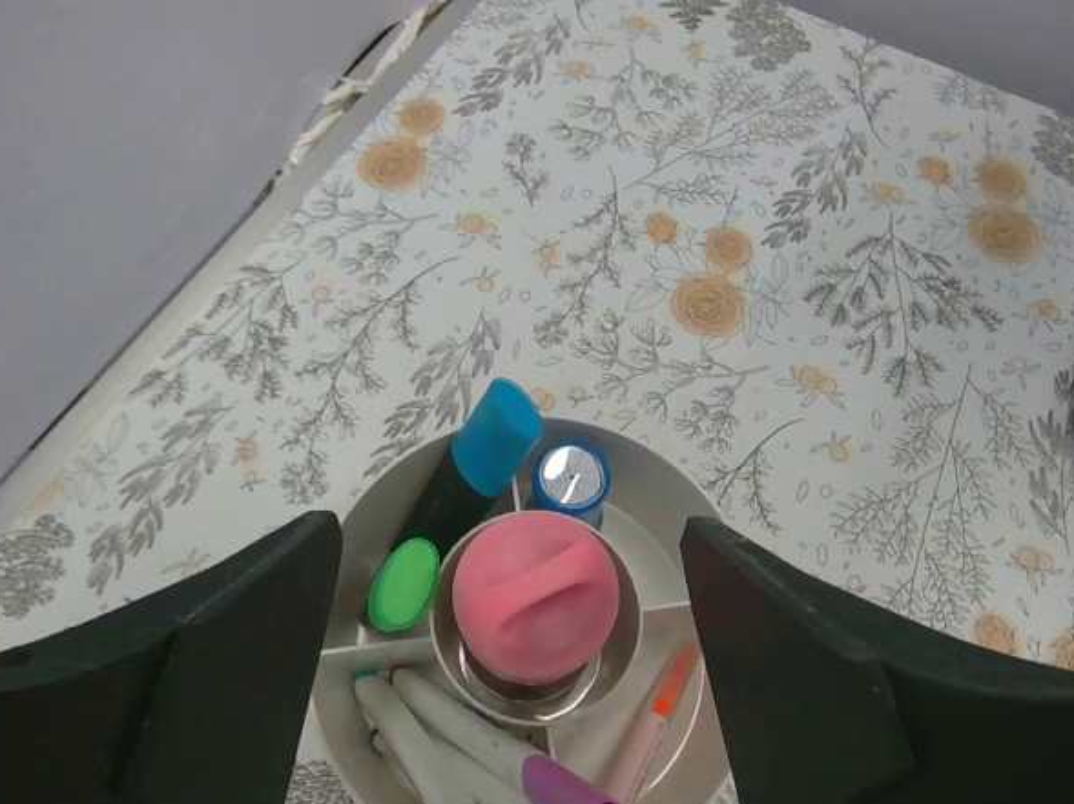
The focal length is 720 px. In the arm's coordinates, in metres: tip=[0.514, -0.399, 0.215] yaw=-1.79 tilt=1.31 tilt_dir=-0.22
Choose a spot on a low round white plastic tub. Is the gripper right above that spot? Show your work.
Low round white plastic tub: pixel (650, 502)
Spot straight below the gripper: (510, 567)
Offset right in the picture ~ 0.054 m
Offset up in the picture ~ 0.052 m
Picture right, in the arm's axes = (cos(yaw), sin(yaw)) = (cos(-1.79), sin(-1.79)) = (-0.217, -0.976)
Picture up, in the arm's axes = (-sin(yaw), cos(yaw)) = (0.976, -0.217)
Move = offset right * picture right + offset up * picture up = 0.054 * (-0.217, -0.976) + 0.052 * (0.976, -0.217) = (0.039, -0.064) m
New position = tip + move = (0.514, -0.399) + (0.039, -0.064) = (0.553, -0.463) m
Length of the move = sqrt(0.039**2 + (-0.064)**2) = 0.075 m
Lined up (within 0.02 m)? 0.075 >= 0.02, so no
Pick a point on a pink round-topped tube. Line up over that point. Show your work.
Pink round-topped tube: pixel (526, 591)
Spot straight below the gripper: (510, 567)
Offset right in the picture ~ 0.004 m
Offset up in the picture ~ -0.006 m
Picture right, in the arm's axes = (cos(yaw), sin(yaw)) = (cos(-1.79), sin(-1.79)) = (-0.217, -0.976)
Picture up, in the arm's axes = (-sin(yaw), cos(yaw)) = (0.976, -0.217)
Move = offset right * picture right + offset up * picture up = 0.004 * (-0.217, -0.976) + (-0.006) * (0.976, -0.217) = (-0.007, -0.003) m
New position = tip + move = (0.514, -0.399) + (-0.007, -0.003) = (0.507, -0.402) m
Length of the move = sqrt((-0.007)**2 + (-0.003)**2) = 0.008 m
Already lined up (within 0.02 m)? 0.008 < 0.02, so yes
